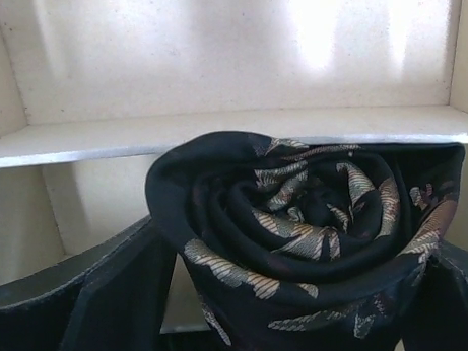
gap between jaw tips and the beige compartmented box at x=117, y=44 (millimetres)? -> 85
